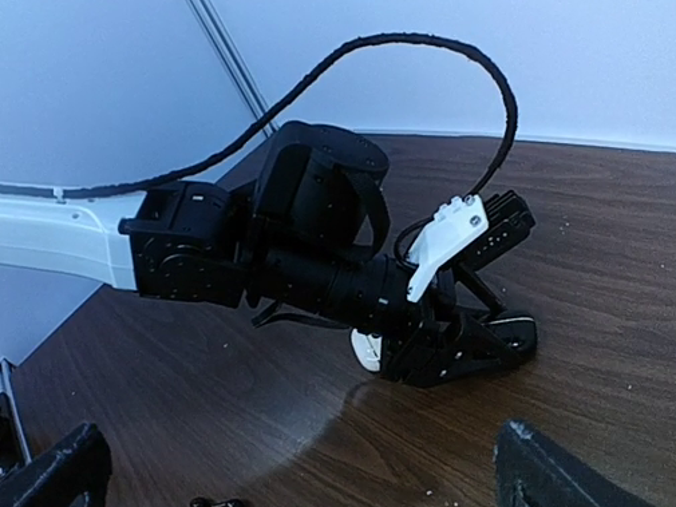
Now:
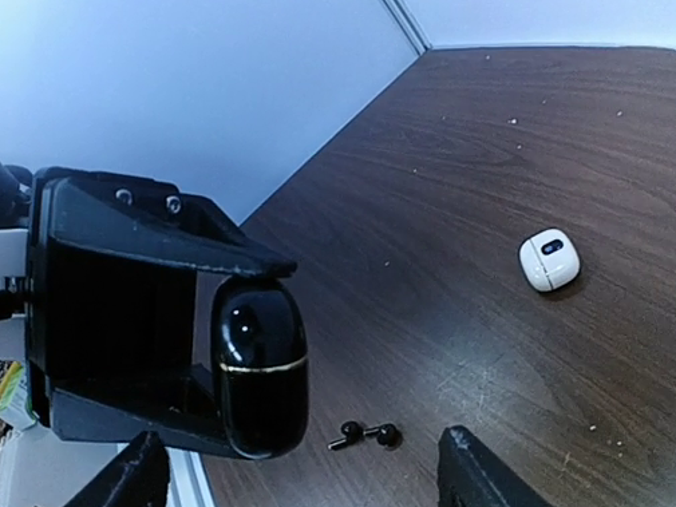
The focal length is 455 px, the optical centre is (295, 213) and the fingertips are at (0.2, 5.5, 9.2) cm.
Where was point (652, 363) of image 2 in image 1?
[481, 431]
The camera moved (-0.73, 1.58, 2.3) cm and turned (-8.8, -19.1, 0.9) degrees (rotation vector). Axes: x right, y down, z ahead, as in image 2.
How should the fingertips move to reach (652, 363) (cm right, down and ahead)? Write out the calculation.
Match in image 1: (481, 431)
Lens distortion: too large to triangulate
Depth by eye: about 22.1 cm
Right of the camera: about 23.3 cm
Down from the camera: about 9.7 cm
From the fingertips = (right, down, depth) - fingertips = (23.3, 9.7, 22.1) - (0.2, 5.5, 9.2) = (23.1, 4.2, 12.9) cm
Is that point where the fingertips would close? no
